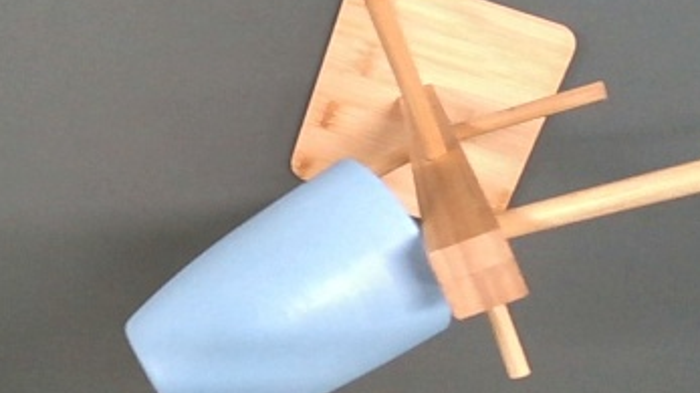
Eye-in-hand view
Check the length of the blue cup.
Roughly 105 millimeters
I need the width of the blue cup.
Roughly 68 millimeters
